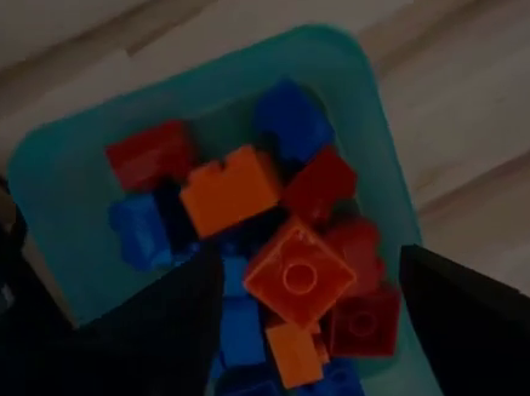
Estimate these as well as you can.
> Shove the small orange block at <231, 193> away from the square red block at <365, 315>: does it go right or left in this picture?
Left.
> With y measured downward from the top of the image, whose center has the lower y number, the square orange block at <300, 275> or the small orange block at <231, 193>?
The small orange block.
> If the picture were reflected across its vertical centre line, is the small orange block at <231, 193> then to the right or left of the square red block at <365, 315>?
Right.
